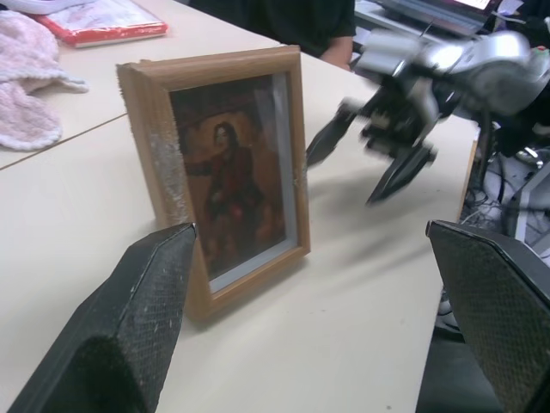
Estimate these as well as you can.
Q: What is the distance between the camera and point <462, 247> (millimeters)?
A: 83 mm
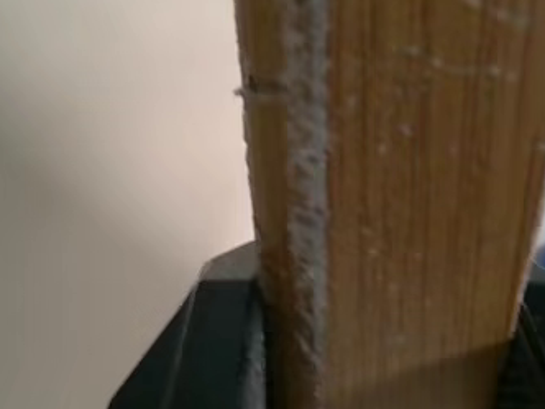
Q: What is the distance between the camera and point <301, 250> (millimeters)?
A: 63 mm
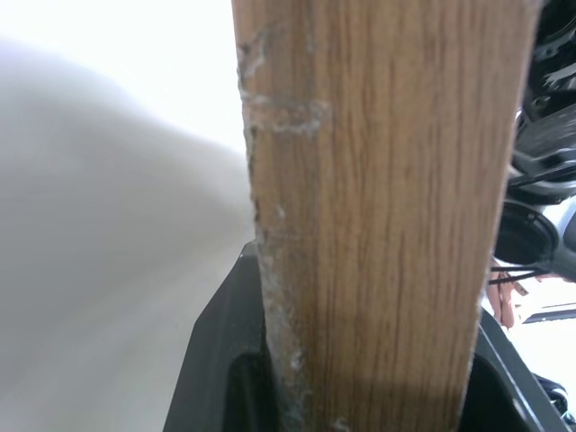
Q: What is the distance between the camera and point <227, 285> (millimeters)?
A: 73 mm
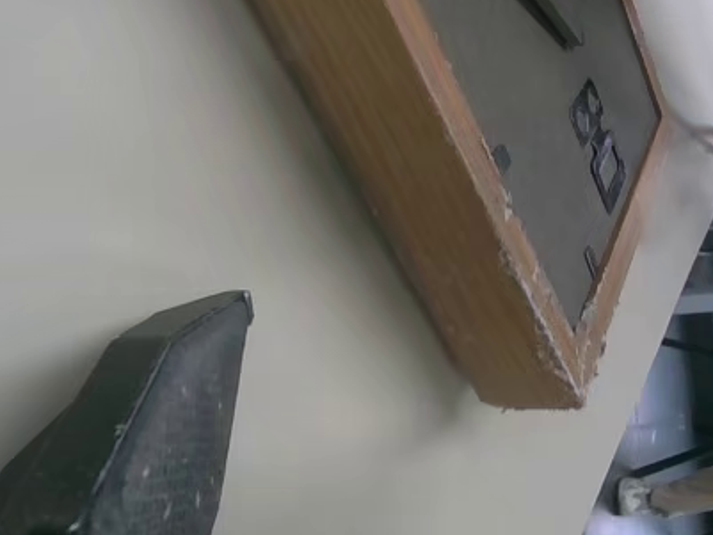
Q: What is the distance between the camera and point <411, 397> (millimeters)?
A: 133 mm
